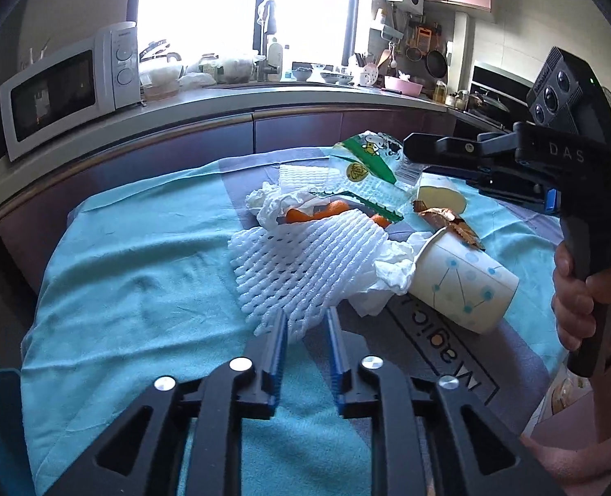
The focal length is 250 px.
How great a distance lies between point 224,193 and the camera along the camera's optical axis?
0.928ft

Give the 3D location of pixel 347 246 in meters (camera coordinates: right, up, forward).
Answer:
(0.029, 0.001, 0.175)

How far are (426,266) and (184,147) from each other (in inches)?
21.27

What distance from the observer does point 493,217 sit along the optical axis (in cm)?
30.4

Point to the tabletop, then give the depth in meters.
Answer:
(139, 282), 0.170 meters

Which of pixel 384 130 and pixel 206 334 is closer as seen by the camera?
pixel 206 334

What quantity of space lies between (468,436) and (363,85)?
1.657 m

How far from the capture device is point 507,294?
130 mm

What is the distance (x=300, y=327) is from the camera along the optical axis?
149 mm

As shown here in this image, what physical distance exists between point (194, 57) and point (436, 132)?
1.434 m

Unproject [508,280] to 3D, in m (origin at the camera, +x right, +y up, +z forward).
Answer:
(0.143, -0.023, 0.135)

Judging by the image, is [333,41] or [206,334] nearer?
[206,334]

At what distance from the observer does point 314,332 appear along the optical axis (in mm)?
155

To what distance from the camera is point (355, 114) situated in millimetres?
796

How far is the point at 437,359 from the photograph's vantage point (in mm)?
141

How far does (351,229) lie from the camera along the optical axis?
18.8cm

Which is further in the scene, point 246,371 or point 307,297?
point 307,297

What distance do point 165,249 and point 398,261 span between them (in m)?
0.189
